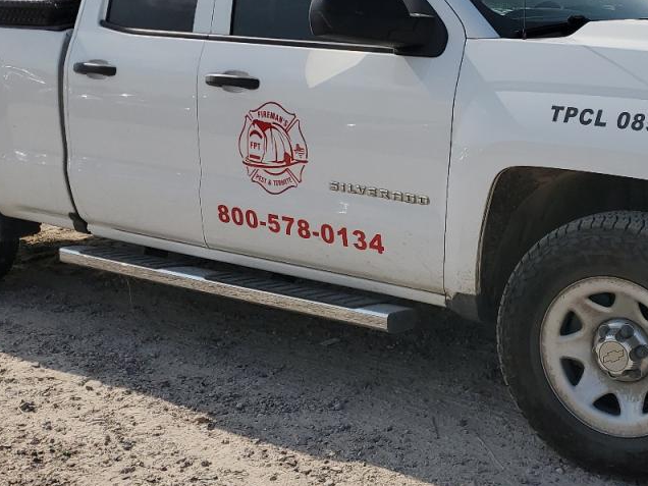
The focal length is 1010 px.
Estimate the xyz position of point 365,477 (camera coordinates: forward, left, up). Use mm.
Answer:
(3591, -149, -816)

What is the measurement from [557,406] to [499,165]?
855 mm

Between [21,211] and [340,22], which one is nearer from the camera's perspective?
[340,22]

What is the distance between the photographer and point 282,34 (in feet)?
13.7

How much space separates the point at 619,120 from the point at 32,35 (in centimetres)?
309

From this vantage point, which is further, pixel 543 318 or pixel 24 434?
pixel 24 434

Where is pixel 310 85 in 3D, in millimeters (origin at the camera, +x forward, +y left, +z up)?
(3943, 51, 615)

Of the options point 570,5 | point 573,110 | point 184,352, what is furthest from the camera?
point 184,352

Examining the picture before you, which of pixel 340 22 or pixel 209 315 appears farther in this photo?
pixel 209 315

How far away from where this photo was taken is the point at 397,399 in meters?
4.25

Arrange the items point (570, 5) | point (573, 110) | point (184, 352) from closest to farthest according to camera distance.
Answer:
point (573, 110) → point (570, 5) → point (184, 352)

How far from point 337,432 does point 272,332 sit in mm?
1210

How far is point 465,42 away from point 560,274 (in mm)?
908

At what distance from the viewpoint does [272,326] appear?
518cm

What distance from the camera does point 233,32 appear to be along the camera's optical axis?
4312 mm

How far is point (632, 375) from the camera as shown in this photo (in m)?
3.30

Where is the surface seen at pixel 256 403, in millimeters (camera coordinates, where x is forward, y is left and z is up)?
(4272, 271, -659)

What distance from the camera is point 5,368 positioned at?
4.79 metres

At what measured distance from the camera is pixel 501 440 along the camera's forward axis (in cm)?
383

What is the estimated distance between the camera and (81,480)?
12.0 ft

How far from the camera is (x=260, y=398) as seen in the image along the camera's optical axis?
14.2 ft

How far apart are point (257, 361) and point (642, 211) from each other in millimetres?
2051

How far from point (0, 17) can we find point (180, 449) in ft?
8.68
